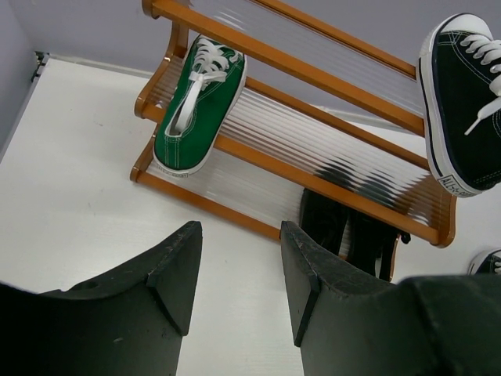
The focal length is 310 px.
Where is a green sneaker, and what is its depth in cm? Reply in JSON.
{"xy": [193, 107], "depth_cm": 36.6}
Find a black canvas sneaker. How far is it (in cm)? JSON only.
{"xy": [459, 56], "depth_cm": 33.6}
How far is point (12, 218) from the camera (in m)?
0.469
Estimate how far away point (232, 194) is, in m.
0.569
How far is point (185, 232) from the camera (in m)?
0.124
